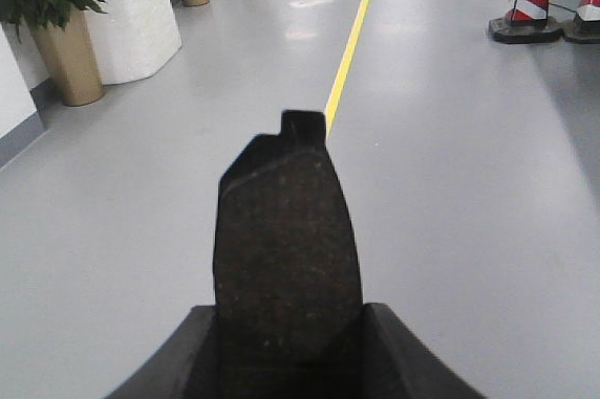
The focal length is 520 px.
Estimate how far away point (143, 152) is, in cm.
242.5
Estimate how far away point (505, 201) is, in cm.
181.8
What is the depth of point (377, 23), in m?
3.600
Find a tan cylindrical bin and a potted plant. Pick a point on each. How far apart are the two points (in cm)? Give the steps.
Tan cylindrical bin: at (66, 51), depth ≈ 280.1 cm
Potted plant: at (50, 5), depth ≈ 258.3 cm
Offset in the image plane ≈ 16.2 cm
Depth offset = 280.1 - 258.3 = 21.8 cm
Total distance = √(offset in the image plane² + depth offset²) = √(16.2² + 21.8²) = 27.2 cm
